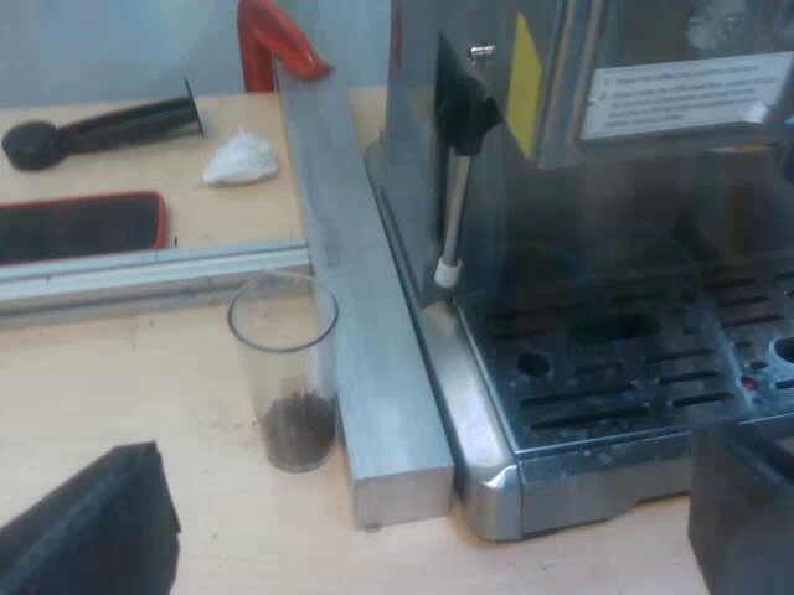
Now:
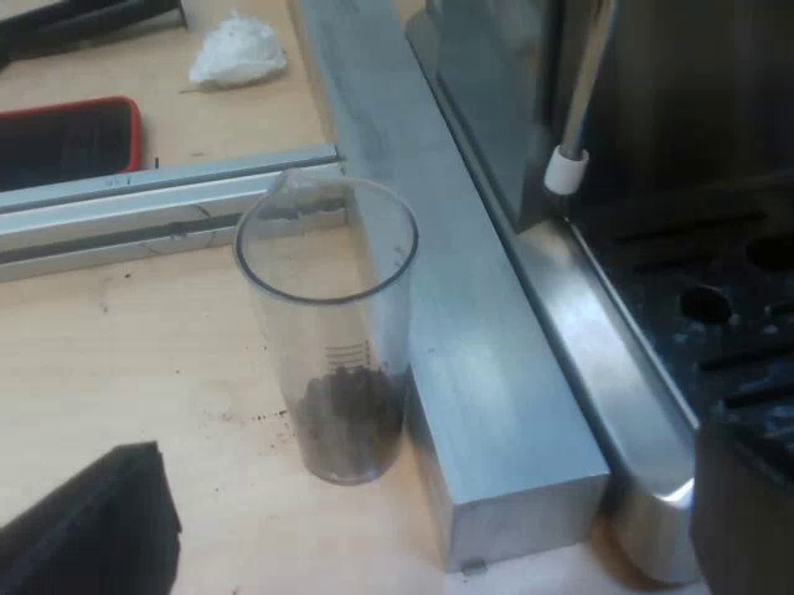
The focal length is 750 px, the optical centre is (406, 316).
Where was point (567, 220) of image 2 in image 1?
[454, 302]
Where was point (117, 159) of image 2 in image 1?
[147, 239]
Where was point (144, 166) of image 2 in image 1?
[166, 245]
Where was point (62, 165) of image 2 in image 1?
[107, 241]
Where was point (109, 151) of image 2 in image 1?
[142, 233]
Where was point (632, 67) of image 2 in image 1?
[488, 211]
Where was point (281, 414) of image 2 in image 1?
[252, 424]
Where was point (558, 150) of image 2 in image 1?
[442, 259]
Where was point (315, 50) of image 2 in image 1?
[297, 167]
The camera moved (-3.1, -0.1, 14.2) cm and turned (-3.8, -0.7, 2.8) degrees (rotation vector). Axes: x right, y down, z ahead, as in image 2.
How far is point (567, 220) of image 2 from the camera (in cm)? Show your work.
In image 1: (454, 302)
Lens distortion: small
With the camera's turn undone = (454, 302) rotated by (3.8, 0.7, -2.8) degrees = (461, 250)
Parallax in x = 461 − 567 = -106 px
Pixels from centre = 461 − 406 = 55 px
Depth = (focal length × move right − pixels from centre × move ahead) ÷ parallax = (750 × (-3.1) − 55 × 14.2) ÷ (-106) = (-2325 − 781) ÷ (-106) = -3106 ÷ (-106) = 29.3 cm
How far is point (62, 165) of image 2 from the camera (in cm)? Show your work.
In image 1: (107, 241)
Lens distortion: small
With the camera's turn undone = (107, 241) rotated by (3.8, 0.7, -2.8) degrees = (111, 205)
Parallax in x = 111 − 62 = 49 px
Pixels from centre = 111 − 406 = -295 px
Depth = (focal length × move right − pixels from centre × move ahead) ÷ parallax = (750 × (-3.1) − (-295) × 14.2) ÷ 49 = (-2325 − (-4189)) ÷ 49 = 1864 ÷ 49 = 38.0 cm
